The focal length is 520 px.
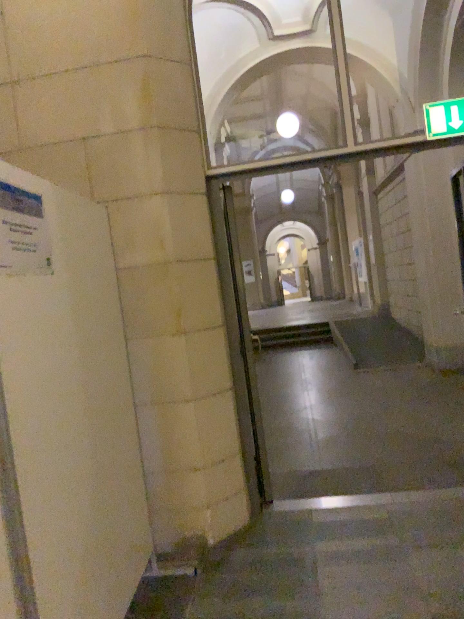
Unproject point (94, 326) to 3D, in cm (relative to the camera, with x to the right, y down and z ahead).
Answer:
(-60, 10, 227)

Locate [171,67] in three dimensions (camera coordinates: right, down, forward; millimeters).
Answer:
(-344, -1363, 2996)

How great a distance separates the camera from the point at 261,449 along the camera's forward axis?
4.20 meters

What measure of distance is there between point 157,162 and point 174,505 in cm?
198

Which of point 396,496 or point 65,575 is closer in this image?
point 65,575

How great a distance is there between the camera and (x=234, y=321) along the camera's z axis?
335 cm

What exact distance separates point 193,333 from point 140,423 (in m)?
0.59

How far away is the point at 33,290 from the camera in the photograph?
171 centimetres

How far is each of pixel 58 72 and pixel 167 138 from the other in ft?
2.41

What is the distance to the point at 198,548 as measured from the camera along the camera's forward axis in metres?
2.84

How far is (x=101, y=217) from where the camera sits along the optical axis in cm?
261

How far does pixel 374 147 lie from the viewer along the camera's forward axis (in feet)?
10.3

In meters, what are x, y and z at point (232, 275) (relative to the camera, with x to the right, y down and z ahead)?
(0.01, -0.18, 3.35)

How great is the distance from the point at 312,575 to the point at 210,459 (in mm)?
834

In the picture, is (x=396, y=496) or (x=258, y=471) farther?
(x=258, y=471)

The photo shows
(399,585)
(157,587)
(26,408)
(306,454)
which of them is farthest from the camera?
(306,454)

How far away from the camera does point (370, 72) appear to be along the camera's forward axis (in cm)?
313

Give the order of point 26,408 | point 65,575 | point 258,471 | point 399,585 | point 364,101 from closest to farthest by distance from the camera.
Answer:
point 26,408, point 65,575, point 399,585, point 364,101, point 258,471

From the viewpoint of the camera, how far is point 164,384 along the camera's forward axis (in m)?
2.96

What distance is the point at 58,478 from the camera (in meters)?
1.71

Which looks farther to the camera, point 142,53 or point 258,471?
point 258,471

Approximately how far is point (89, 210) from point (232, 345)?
1.30m

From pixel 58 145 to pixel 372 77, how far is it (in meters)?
1.92
